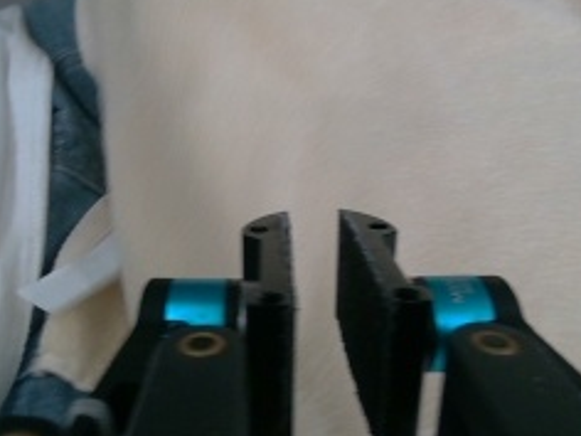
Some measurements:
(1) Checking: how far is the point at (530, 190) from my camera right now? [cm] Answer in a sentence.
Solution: The distance from the camera to the point at (530, 190) is 18.6cm.
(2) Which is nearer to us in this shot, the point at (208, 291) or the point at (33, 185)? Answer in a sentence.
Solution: Between the point at (208, 291) and the point at (33, 185), the lens is nearest to the point at (208, 291).
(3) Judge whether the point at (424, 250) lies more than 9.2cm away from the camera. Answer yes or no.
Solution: yes
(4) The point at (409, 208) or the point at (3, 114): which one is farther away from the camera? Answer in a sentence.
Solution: Between the point at (409, 208) and the point at (3, 114), the more distant from the lens is the point at (3, 114).
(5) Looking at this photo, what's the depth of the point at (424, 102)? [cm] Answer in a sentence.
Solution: The depth of the point at (424, 102) is 20.7cm.
